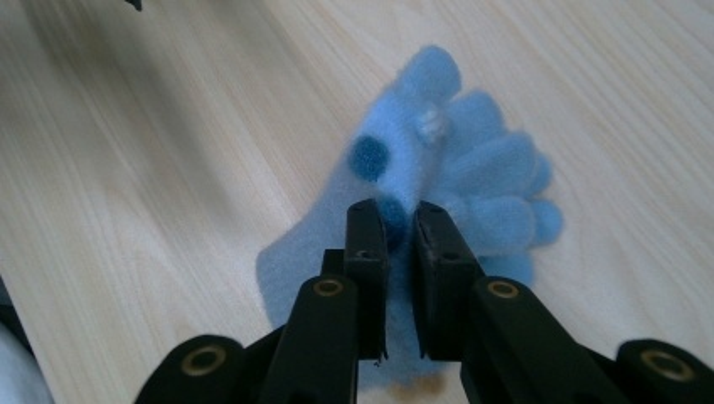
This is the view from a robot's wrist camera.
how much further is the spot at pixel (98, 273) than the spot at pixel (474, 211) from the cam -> 0.068 meters
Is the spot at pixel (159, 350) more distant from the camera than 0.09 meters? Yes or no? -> Yes
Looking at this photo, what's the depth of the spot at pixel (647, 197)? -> 0.164 meters
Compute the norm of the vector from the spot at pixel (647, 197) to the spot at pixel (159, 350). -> 0.237 meters
